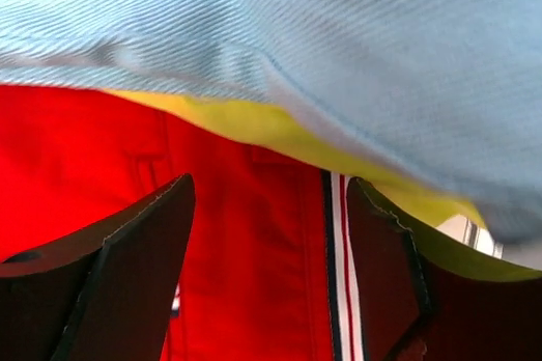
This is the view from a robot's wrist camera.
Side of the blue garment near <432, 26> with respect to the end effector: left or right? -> right
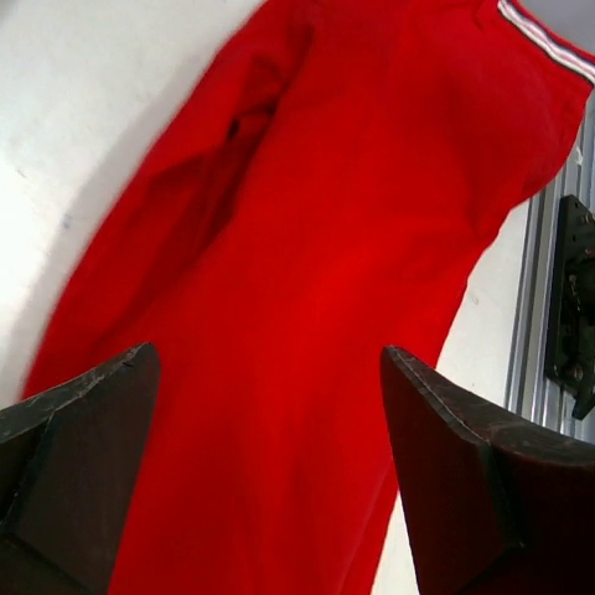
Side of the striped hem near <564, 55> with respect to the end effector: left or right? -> right
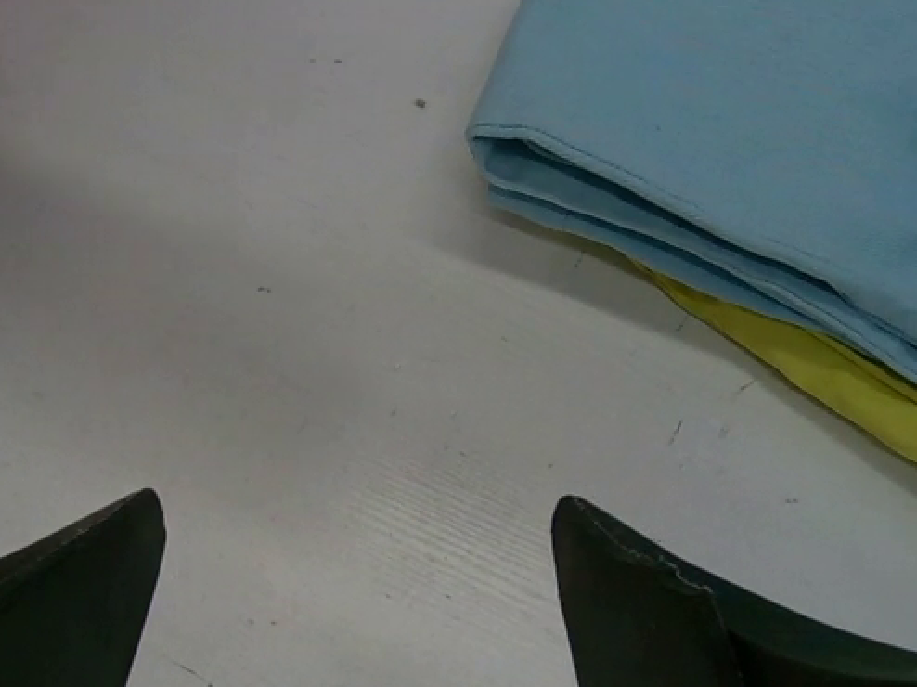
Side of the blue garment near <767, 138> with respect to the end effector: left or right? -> right
